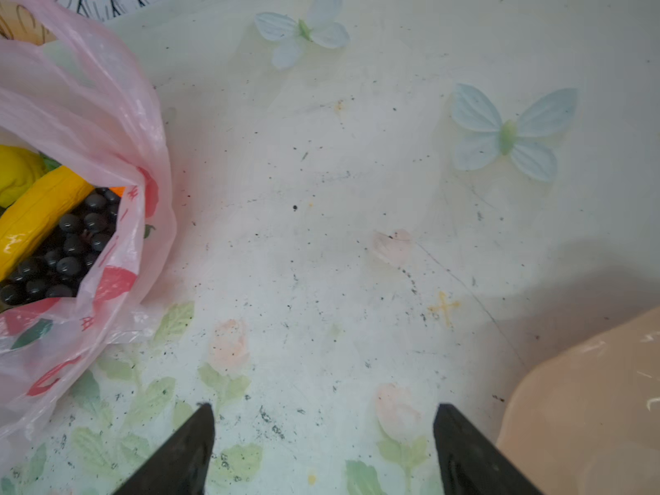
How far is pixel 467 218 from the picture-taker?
24.9 cm

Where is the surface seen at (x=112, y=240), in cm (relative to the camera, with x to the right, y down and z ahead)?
(-17.2, -0.5, 21.7)

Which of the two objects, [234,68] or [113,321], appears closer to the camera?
[113,321]

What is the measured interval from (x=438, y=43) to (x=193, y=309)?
351 millimetres

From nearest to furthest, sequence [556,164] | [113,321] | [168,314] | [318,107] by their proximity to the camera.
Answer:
[113,321]
[556,164]
[168,314]
[318,107]

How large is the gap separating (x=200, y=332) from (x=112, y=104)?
0.636 ft

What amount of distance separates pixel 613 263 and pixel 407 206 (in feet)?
0.537

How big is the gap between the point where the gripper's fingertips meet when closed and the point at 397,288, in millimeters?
167

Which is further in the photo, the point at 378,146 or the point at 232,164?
the point at 232,164

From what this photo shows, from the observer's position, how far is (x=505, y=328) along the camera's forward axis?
224 mm

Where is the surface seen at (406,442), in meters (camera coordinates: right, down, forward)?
(0.061, 0.147, 0.217)

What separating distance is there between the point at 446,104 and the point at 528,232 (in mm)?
134

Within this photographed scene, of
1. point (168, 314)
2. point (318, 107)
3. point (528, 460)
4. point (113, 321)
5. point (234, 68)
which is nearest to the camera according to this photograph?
point (528, 460)

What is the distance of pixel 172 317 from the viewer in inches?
10.81

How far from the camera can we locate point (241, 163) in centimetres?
30.0

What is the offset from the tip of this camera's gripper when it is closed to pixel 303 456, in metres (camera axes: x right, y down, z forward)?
(-0.020, 0.111, 0.135)

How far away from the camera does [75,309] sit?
219 mm

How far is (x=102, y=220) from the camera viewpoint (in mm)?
277

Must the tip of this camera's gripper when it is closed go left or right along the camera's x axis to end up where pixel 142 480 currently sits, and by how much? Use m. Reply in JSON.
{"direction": "left", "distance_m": 0.040}

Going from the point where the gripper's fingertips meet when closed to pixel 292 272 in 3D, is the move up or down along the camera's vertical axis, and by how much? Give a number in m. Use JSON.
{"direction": "up", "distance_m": 0.032}

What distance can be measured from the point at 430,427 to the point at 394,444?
1.27 inches

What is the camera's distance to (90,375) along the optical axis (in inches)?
10.86

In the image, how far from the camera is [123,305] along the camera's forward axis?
22.4 cm

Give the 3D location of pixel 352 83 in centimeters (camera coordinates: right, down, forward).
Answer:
(2.3, -15.8, 29.8)

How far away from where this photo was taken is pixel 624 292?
0.217 m

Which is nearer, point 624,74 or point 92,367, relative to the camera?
point 624,74

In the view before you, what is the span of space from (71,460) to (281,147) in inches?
14.18
